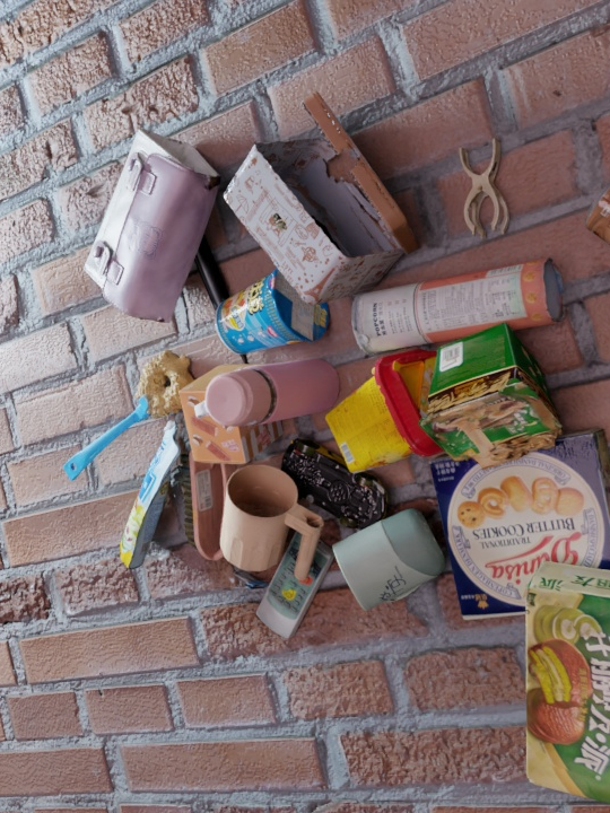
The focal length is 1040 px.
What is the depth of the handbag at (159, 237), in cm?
127.6
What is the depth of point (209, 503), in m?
1.279
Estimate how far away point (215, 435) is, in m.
1.212
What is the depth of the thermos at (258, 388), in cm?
117.2
